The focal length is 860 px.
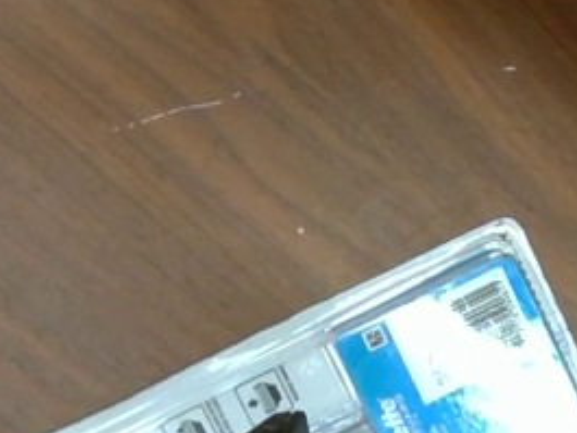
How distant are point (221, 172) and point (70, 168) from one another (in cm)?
5.0

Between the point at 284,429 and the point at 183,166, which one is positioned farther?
the point at 183,166

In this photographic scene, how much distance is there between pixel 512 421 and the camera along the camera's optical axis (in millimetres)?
283

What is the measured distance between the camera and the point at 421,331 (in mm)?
288

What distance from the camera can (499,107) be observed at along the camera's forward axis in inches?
12.47

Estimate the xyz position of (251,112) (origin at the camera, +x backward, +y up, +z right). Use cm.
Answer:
(-31.9, 3.6, -1.2)

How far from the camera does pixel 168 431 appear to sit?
307mm

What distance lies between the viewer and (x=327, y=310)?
0.31 m

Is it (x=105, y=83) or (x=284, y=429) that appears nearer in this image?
(x=284, y=429)

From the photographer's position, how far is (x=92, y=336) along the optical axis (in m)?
0.31

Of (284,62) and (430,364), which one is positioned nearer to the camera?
(430,364)

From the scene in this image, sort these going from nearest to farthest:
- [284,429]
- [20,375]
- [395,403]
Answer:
[284,429], [395,403], [20,375]

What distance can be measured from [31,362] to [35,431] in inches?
0.95

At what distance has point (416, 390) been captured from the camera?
0.939 feet

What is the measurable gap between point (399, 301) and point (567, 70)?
110 millimetres

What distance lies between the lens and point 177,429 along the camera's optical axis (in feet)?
1.01

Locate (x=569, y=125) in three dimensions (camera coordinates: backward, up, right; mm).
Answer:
(-315, 35, 105)

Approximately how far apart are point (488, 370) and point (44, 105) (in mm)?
177

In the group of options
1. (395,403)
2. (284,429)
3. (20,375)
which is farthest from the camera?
(20,375)

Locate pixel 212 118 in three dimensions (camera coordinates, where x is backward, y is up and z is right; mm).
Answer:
(-319, 33, -25)

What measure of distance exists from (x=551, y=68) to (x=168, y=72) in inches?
5.45

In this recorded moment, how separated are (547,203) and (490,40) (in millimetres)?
64

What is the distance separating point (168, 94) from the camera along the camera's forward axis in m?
0.32
